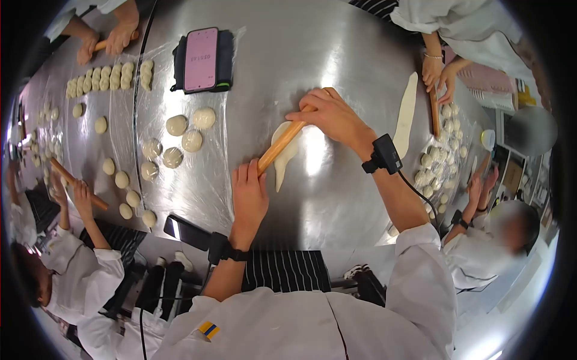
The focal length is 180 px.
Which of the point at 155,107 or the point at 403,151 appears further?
the point at 403,151

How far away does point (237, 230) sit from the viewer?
0.39 m

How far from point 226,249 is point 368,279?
2.04 metres

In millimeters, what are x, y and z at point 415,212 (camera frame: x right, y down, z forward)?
(273, 63, 305)

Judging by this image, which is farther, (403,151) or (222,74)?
(403,151)

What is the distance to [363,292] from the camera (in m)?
1.65

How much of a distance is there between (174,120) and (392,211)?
1.759 feet

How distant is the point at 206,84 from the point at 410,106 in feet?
1.89

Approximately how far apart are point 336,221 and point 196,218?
0.45 metres

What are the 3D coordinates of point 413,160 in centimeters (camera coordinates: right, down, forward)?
(47.2, -7.6, 54.4)

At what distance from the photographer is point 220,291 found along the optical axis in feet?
1.09

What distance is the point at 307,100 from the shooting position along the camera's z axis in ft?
1.18

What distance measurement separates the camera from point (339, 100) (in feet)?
1.15

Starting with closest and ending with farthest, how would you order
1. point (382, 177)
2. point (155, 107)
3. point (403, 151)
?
point (382, 177), point (155, 107), point (403, 151)

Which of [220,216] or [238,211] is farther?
[220,216]

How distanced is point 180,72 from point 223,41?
118mm

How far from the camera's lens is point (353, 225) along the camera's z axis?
0.61 metres

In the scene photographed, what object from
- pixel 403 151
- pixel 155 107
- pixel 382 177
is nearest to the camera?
pixel 382 177

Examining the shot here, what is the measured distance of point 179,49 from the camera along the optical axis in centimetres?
28.5

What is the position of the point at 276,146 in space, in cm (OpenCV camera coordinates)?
(-1.6, -7.9, 41.0)

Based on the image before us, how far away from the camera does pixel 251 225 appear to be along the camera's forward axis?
393mm

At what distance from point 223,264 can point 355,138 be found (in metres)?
0.39

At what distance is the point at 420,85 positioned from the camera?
42.2cm
